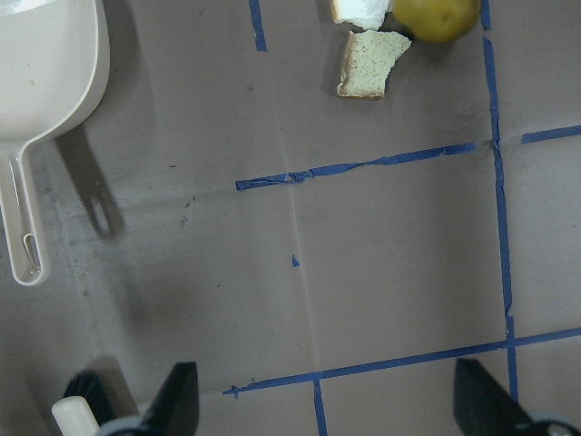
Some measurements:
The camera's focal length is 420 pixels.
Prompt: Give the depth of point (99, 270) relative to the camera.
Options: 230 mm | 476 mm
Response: 476 mm

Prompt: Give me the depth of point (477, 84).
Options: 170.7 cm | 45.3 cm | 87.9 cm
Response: 45.3 cm

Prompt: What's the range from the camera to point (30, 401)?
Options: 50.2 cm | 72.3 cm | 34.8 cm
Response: 50.2 cm

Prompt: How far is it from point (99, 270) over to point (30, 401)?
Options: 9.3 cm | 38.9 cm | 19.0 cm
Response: 19.0 cm

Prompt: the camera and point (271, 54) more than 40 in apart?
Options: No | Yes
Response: No

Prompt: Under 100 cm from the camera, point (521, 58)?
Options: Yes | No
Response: Yes

